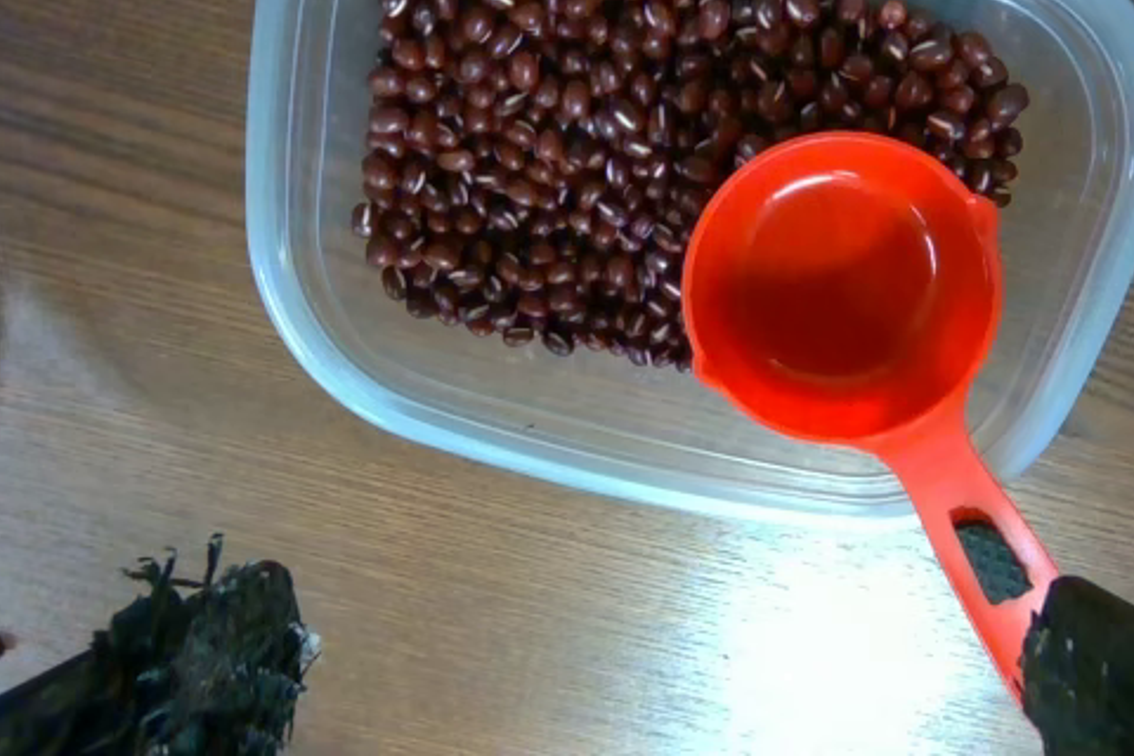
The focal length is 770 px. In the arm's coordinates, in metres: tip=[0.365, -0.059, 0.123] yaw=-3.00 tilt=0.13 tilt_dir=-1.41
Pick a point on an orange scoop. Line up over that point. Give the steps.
Orange scoop: at (839, 287)
Going straight down, the gripper lands at: (677, 354)
Error right in the image ~ 0.034 m
Error up in the image ~ 0.022 m
Image right, in the arm's axes = (cos(yaw), sin(yaw)) = (cos(-3.00), sin(-3.00)) = (-0.990, -0.141)
Image up, in the arm's axes = (-sin(yaw), cos(yaw)) = (0.141, -0.990)
Move = error right * image right + error up * image up = 0.034 * (-0.990, -0.141) + 0.022 * (0.141, -0.990) = (-0.031, -0.027) m
Target = tip + move = (0.365, -0.059) + (-0.031, -0.027) = (0.334, -0.086) m
Length of the move = sqrt((-0.031)**2 + (-0.027)**2) = 0.041 m
Lined up already (within 0.02 m)? 0.041 >= 0.02, so no
